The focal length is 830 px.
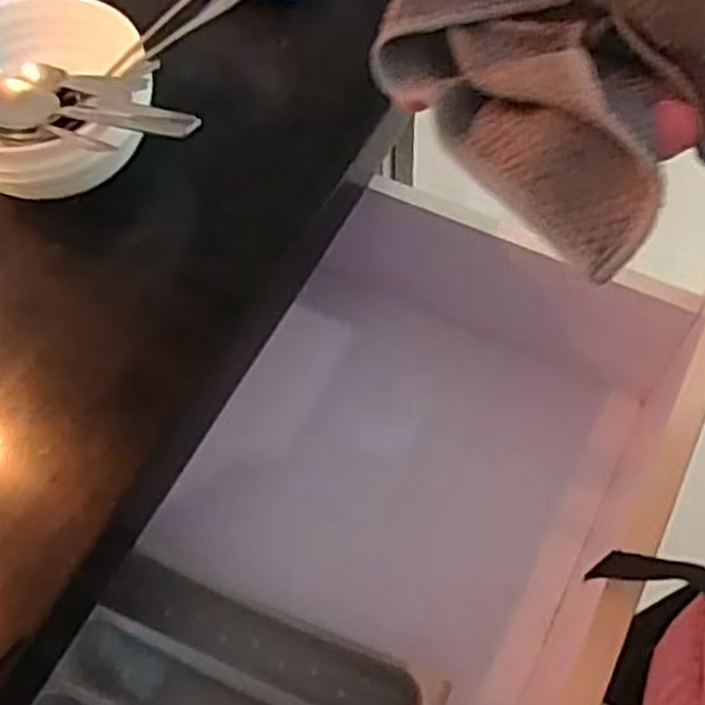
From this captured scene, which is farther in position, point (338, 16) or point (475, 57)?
point (338, 16)

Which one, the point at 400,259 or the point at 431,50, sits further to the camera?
the point at 400,259

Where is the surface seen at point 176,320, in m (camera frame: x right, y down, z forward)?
(-0.113, -0.020, 0.525)

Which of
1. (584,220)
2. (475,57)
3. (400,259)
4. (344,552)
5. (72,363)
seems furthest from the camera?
(400,259)

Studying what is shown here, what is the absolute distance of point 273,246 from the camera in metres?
0.560

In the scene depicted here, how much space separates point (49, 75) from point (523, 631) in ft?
1.738

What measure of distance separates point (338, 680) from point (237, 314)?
29.7cm

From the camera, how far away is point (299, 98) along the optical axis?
23.30 inches

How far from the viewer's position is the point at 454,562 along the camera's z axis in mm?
692

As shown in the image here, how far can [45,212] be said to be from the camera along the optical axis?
52.5cm

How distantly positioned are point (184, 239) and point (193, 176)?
0.045m

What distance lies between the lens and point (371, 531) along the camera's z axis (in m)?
0.710

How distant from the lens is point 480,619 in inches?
25.92

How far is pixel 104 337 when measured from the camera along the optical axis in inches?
19.89

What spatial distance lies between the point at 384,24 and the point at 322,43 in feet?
1.219

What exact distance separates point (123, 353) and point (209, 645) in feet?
0.889

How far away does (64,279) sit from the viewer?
51.4 cm

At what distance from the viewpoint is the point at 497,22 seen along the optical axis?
26.0 cm

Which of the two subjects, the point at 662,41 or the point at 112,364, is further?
the point at 112,364

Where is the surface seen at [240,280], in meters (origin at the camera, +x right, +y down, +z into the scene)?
(-0.074, -0.048, 0.547)

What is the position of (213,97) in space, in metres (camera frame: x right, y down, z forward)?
(-0.096, -0.175, 0.566)

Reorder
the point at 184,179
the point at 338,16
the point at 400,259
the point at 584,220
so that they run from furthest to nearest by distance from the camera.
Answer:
the point at 400,259 → the point at 338,16 → the point at 184,179 → the point at 584,220

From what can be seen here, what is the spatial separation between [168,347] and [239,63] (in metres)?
0.214
